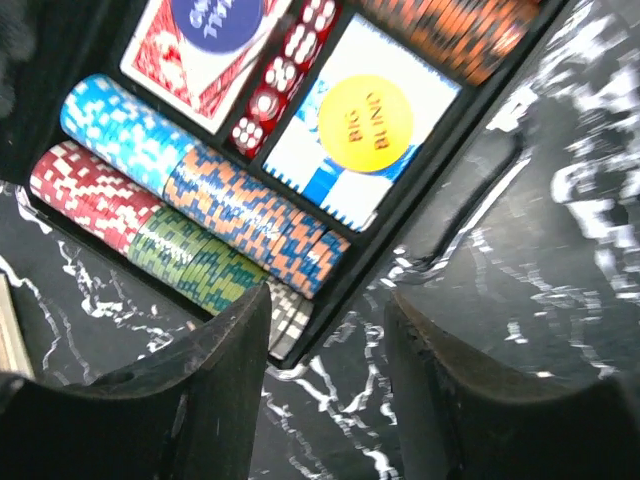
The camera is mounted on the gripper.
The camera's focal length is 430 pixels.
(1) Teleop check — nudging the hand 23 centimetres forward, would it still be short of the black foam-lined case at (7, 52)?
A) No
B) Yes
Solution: A)
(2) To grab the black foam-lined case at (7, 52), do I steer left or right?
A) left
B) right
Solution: A)
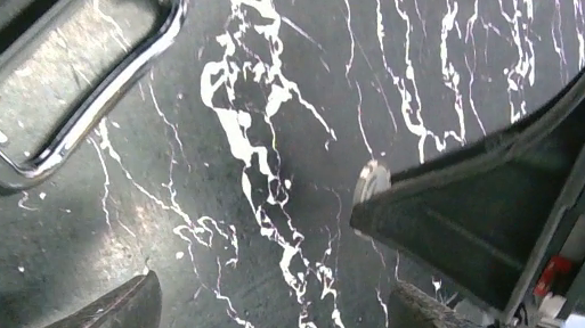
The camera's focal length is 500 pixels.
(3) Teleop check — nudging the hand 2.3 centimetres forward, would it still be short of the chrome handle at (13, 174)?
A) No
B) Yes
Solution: B)
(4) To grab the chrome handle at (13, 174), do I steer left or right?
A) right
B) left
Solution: B)
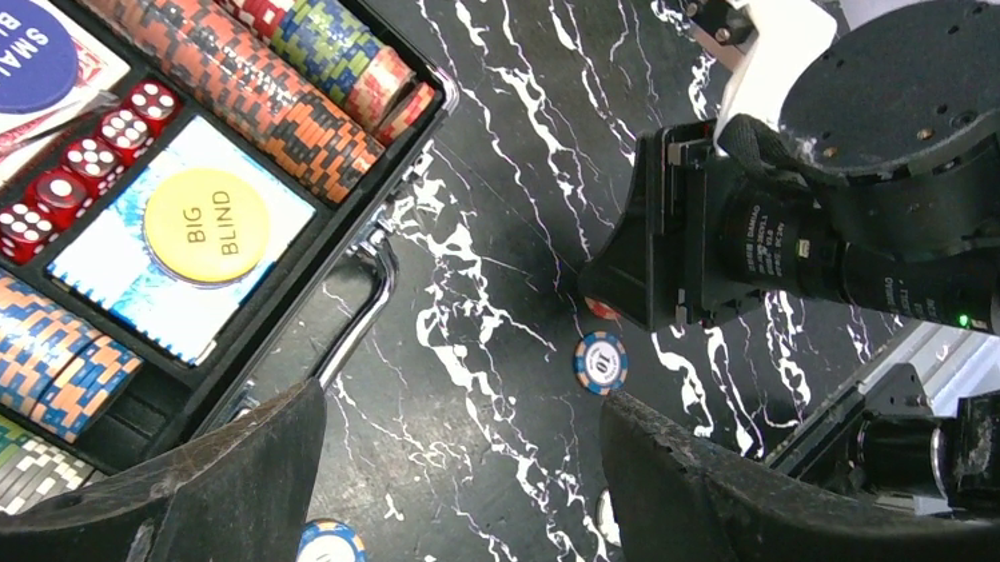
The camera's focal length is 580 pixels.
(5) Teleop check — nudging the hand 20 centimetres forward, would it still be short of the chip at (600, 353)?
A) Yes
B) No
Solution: B)
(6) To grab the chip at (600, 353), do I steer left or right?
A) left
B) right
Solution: B)
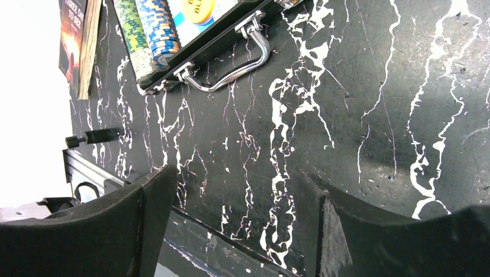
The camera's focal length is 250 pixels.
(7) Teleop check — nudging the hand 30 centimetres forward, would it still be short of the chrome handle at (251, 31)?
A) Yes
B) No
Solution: B)
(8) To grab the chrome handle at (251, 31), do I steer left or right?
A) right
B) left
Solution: A)
